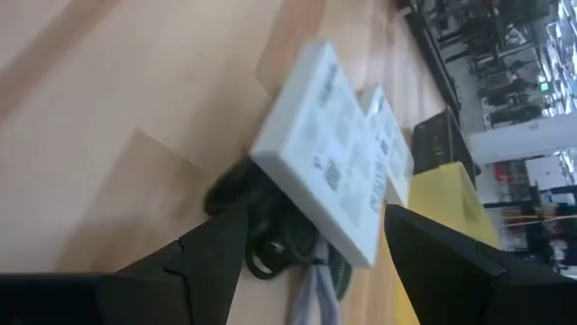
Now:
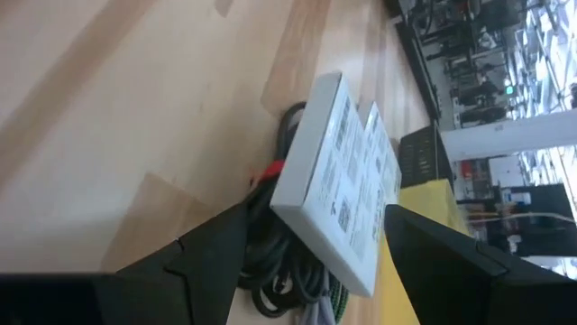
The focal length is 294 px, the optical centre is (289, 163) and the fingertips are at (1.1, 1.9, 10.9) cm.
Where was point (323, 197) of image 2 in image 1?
[304, 148]
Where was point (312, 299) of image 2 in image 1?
[304, 259]
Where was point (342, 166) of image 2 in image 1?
[327, 125]
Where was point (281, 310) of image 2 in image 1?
[275, 271]
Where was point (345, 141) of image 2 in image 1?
[331, 103]
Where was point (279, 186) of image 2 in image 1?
[261, 139]
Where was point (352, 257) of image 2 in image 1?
[344, 220]
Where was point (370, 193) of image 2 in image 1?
[366, 162]
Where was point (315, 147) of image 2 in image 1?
[296, 101]
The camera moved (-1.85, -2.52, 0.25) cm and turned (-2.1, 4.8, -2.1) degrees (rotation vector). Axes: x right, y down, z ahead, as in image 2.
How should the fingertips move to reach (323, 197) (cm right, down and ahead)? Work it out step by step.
Same point in image 1: (304, 148)
Lens distortion: small
With the camera's turn undone = (304, 148) rotated by (2.1, -4.8, 2.1) degrees = (280, 137)
Disparity in y = 137 - 197 = -60 px
Pixels from centre = 137 - 163 = -26 px
Depth = (focal length · move down - pixels from centre · move ahead) / disparity = (294 · (-2.52) - (-26) · 0.25) / (-60) = (-740.88 - (-6.5)) / (-60) = -734.38 / (-60) = 12.2 cm
Right of the camera = (x - centre x) · depth / focal length = (323 - 289) · 12.2 / 294 = 1.4 cm
Down from the camera = (y - centre y) · depth / focal length = (197 - 163) · 12.2 / 294 = 1.4 cm
From the fingertips = (right, down, depth) - fingertips = (1.4, 1.4, 12.2) - (1.1, 1.9, 10.9) = (0.3, -0.5, 1.3) cm
Would closing now pinch that exact spot? maybe
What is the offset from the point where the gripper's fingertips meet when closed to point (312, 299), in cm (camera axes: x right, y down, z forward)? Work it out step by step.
Same point in image 1: (304, 259)
Lens distortion: small
With the camera's turn undone = (304, 259) rotated by (2.1, -4.8, 2.1) degrees = (276, 247)
Disparity in y = 247 - 299 = -52 px
Pixels from centre = 247 - 163 = 84 px
Depth = (focal length · move down - pixels from centre · move ahead) / disparity = (294 · (-2.52) - 84 · 0.25) / (-52) = (-740.88 - 21) / (-52) = -761.88 / (-52) = 14.7 cm
Right of the camera = (x - centre x) · depth / focal length = (312 - 289) · 14.7 / 294 = 1.1 cm
Down from the camera = (y - centre y) · depth / focal length = (299 - 163) · 14.7 / 294 = 6.8 cm
From the fingertips = (right, down, depth) - fingertips = (1.1, 6.8, 14.7) - (1.1, 1.9, 10.9) = (0.0, 4.9, 3.8) cm
Would closing now pinch that exact spot? no
